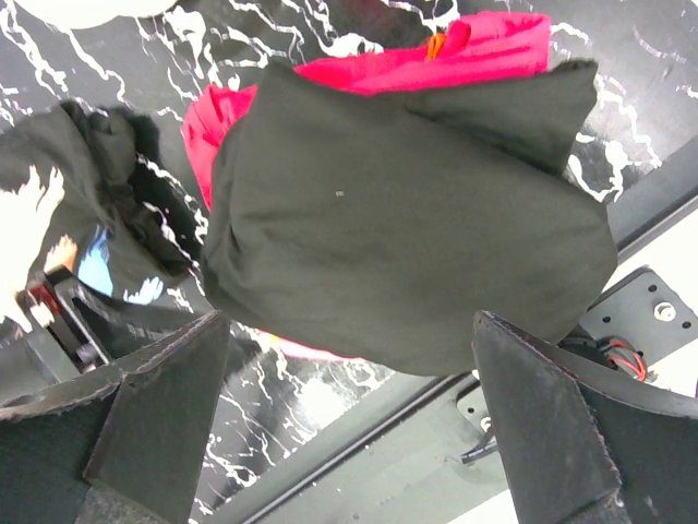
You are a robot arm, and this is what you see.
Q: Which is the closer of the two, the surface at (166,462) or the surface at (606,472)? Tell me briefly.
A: The surface at (606,472) is closer to the camera.
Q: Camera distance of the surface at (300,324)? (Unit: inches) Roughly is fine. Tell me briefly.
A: Looks like 12 in.
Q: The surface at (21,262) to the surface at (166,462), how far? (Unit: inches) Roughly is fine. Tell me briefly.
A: Roughly 17 in in a straight line.
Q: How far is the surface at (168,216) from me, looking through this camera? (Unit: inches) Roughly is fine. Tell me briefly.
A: 16 in from the camera.
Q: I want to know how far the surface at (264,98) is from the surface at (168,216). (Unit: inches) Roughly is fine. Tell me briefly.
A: I'd say 9 in.
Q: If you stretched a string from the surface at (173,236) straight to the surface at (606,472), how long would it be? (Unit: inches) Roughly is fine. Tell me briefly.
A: 17 in
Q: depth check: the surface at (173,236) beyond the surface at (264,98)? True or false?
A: True
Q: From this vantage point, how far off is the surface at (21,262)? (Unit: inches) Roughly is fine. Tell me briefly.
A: Maybe 16 in.
